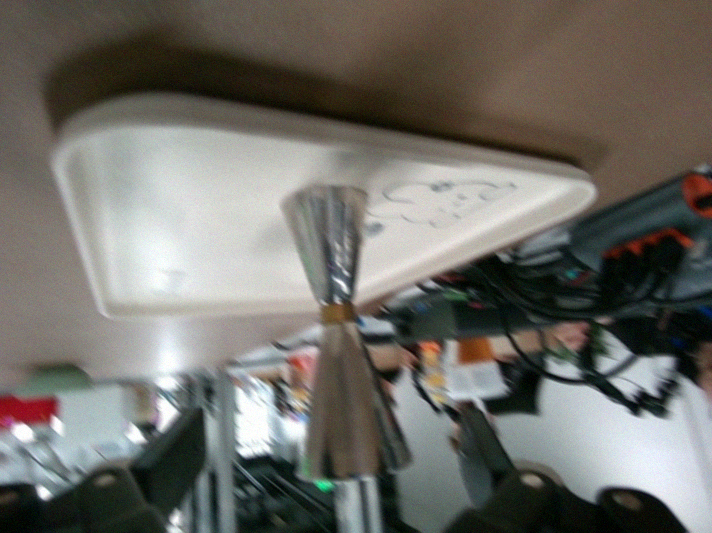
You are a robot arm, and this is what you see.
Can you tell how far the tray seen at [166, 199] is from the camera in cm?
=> 17.4
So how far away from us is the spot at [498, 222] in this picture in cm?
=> 25.7
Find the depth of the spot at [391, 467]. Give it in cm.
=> 14.3
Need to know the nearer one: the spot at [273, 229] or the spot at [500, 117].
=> spot at [500, 117]
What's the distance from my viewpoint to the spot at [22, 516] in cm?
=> 9.5
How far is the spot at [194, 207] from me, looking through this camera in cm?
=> 18.6
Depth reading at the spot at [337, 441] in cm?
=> 14.4
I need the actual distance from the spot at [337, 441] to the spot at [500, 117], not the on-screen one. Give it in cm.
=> 12.4
